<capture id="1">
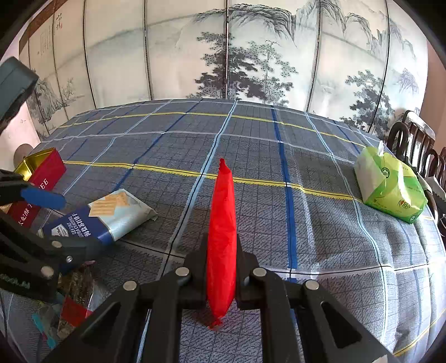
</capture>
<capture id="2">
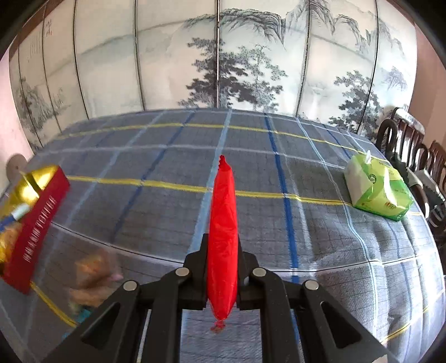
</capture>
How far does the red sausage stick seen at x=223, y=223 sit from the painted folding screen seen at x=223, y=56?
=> About 922 millimetres.
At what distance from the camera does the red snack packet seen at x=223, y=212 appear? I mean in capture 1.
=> Around 100 millimetres.
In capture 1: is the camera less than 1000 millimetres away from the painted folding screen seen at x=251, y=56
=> Yes
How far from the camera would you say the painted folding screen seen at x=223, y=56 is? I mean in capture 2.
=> It's roughly 673 millimetres from the lens.
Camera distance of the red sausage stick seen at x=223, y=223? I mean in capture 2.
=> About 93 millimetres.
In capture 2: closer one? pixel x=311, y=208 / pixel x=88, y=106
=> Looks like pixel x=311, y=208.
